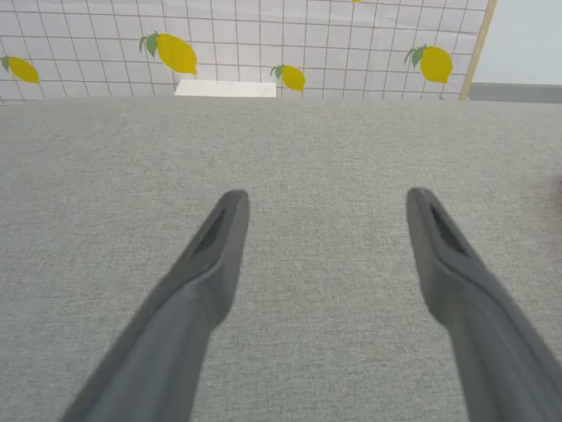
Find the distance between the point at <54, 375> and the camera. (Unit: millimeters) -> 200
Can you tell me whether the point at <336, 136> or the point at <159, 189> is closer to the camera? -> point at <159, 189>
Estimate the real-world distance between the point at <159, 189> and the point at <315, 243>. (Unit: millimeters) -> 118
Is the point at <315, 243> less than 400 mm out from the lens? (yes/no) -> yes
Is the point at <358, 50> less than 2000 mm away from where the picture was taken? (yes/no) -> yes
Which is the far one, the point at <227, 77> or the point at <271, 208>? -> point at <227, 77>
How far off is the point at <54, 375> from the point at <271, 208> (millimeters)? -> 146
